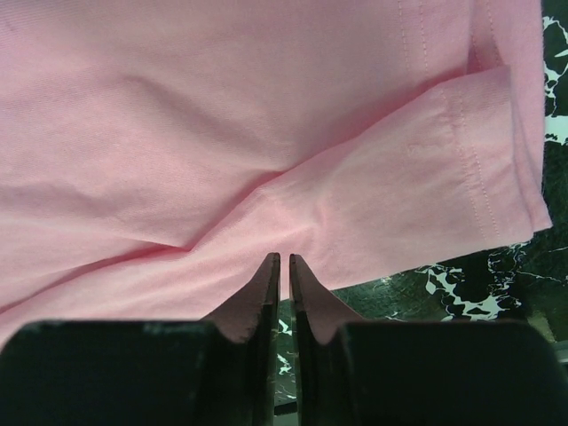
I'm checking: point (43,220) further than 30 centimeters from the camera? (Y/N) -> N
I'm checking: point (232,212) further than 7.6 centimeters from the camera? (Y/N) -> Y
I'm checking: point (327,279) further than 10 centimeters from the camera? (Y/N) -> Y
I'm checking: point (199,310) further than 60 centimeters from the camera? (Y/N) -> N
